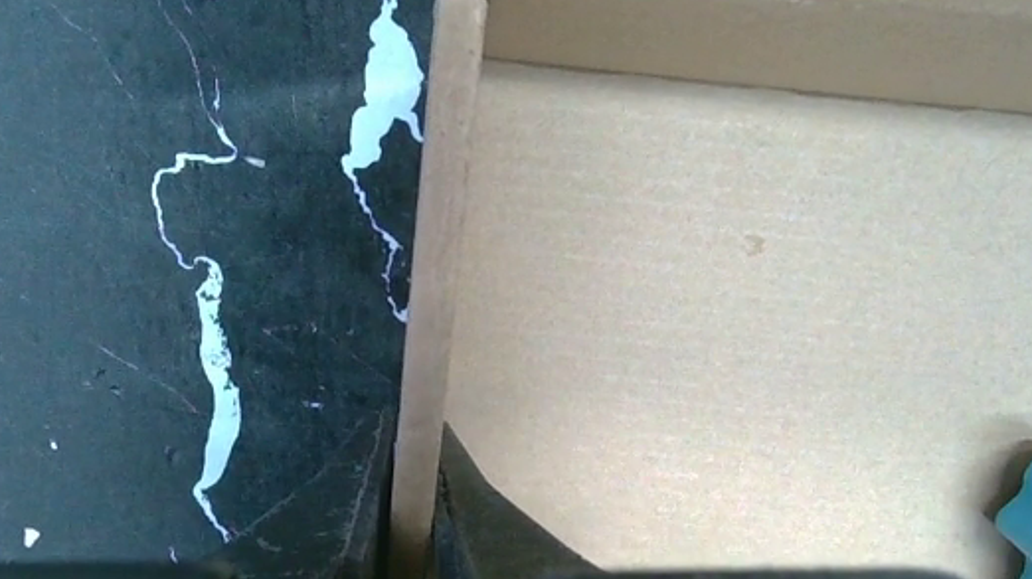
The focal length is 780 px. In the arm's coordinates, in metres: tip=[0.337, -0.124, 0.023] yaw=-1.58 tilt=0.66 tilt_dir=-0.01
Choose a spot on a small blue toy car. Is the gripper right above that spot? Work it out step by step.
Small blue toy car: at (1029, 520)
Where the gripper would land: (405, 437)
Offset right in the picture ≈ 0.121 m
Offset up in the picture ≈ -0.015 m
Picture right, in the arm's axes = (cos(yaw), sin(yaw)) = (cos(-1.58), sin(-1.58)) = (-0.009, -1.000)
Picture up, in the arm's axes = (-sin(yaw), cos(yaw)) = (1.000, -0.009)
Move = offset right × picture right + offset up × picture up = 0.121 × (-0.009, -1.000) + (-0.015) × (1.000, -0.009) = (-0.016, -0.121) m
New position = tip + move = (0.337, -0.124) + (-0.016, -0.121) = (0.321, -0.245) m
Distance to move = √((-0.016)² + (-0.121)²) = 0.122 m
Lined up (within 0.02 m)? 0.122 ≥ 0.02, so no
